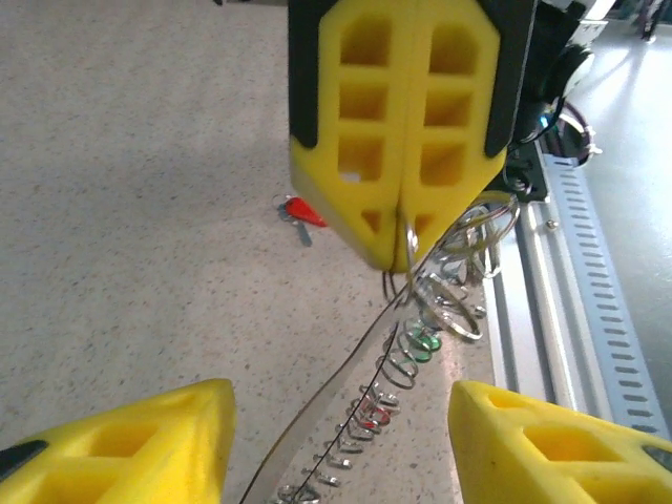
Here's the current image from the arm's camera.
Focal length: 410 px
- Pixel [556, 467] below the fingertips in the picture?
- Yes.
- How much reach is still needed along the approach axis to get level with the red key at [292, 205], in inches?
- ~11.6 in.
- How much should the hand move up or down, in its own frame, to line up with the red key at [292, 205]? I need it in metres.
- Down: 0.064 m.
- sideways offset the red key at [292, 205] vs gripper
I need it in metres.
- Left: 0.048 m.
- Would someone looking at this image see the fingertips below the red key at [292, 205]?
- Yes.
